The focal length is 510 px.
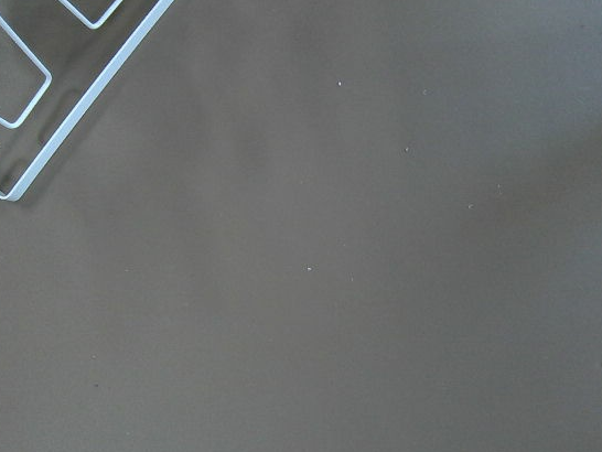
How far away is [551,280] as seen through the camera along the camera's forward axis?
14.45 inches

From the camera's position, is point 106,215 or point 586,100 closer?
point 106,215

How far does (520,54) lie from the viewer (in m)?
0.37

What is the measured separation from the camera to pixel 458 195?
36.6cm

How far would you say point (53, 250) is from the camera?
0.34 metres

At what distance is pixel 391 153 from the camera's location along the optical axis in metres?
0.36

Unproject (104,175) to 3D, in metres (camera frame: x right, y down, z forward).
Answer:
(-0.136, -0.035, 0.350)

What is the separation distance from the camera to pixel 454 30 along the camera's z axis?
372 millimetres

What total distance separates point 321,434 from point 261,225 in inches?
5.89

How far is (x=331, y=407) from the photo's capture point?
1.156 ft

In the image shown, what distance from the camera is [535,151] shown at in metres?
0.37

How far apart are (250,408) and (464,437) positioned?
0.15 m

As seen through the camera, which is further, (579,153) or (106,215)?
(579,153)

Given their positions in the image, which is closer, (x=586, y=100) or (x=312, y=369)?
(x=312, y=369)

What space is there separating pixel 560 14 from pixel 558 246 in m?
0.17

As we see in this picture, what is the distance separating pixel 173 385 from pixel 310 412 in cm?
9.5

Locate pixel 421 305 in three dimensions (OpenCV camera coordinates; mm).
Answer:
(84, 56, 360)

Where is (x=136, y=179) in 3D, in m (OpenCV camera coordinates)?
(-0.114, -0.032, 0.351)

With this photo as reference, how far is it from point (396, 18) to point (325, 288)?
0.651ft

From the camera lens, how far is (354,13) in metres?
0.37
